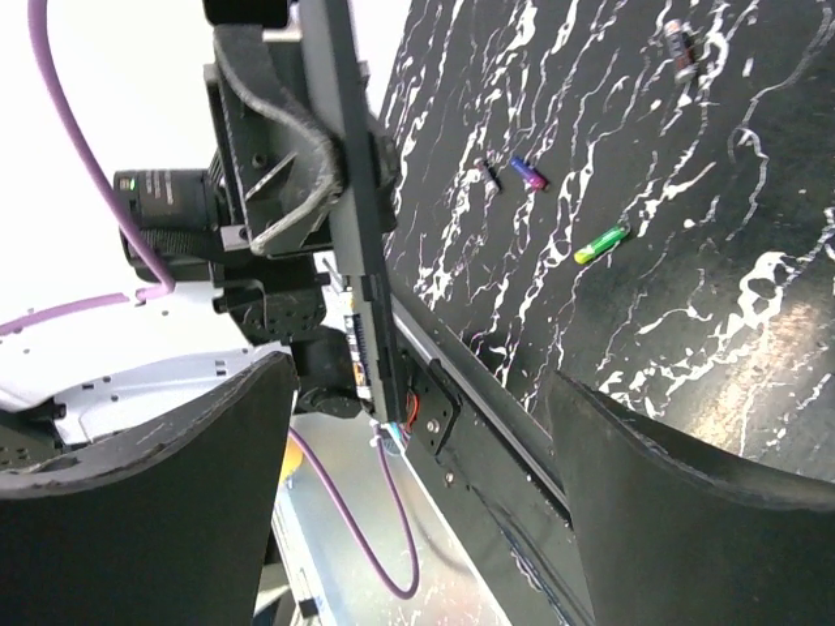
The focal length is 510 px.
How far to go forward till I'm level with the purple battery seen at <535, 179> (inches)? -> Around 11.4in
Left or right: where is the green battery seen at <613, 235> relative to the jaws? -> Right
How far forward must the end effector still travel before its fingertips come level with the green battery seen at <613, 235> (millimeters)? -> Around 201mm
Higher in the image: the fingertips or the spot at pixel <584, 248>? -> The spot at pixel <584, 248>
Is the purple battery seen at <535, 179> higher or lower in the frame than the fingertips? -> Higher
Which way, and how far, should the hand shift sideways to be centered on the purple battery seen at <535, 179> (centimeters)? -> Right by 9.9cm
